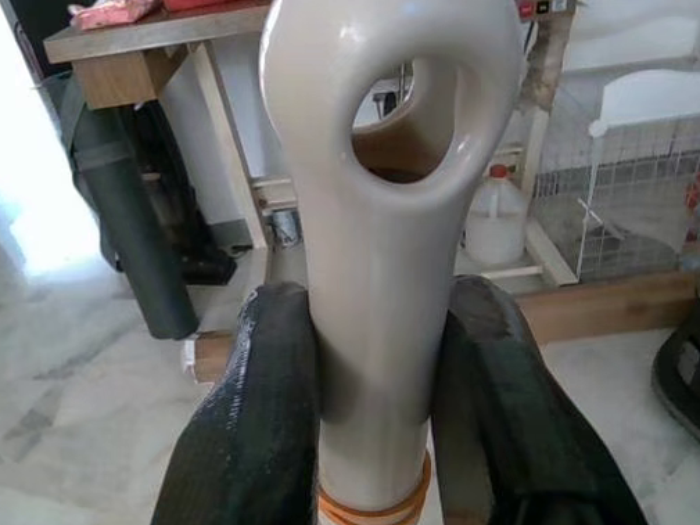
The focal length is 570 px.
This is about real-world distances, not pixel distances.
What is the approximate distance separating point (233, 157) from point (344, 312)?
1.229 metres

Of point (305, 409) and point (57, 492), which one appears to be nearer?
point (305, 409)

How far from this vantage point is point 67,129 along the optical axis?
1062mm

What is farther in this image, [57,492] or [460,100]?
[57,492]

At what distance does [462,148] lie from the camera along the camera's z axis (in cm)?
6.8

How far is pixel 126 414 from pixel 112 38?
69.5 cm

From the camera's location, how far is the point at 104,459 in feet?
3.324

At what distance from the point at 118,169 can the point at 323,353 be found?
3.718 ft

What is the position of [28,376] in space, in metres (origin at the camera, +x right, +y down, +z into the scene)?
(-0.720, 0.254, 1.225)

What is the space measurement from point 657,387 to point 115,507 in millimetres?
949

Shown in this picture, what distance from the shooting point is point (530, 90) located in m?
1.213

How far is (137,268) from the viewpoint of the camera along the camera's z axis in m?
1.180

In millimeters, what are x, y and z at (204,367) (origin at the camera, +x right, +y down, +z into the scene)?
(-288, 209, 1103)

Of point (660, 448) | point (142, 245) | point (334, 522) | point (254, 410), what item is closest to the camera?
point (254, 410)

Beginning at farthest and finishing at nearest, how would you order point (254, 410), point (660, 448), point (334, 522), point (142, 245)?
point (142, 245), point (660, 448), point (334, 522), point (254, 410)

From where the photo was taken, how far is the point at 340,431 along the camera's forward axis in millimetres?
91

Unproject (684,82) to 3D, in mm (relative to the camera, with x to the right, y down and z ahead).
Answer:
(580, -313, 1004)

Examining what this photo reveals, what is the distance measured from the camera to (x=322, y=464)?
0.330 ft

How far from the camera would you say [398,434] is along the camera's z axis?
3.60 inches

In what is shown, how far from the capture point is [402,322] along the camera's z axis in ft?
0.249

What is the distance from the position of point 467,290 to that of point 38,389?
1321mm

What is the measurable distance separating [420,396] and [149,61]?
990 mm

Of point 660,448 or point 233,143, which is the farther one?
point 233,143
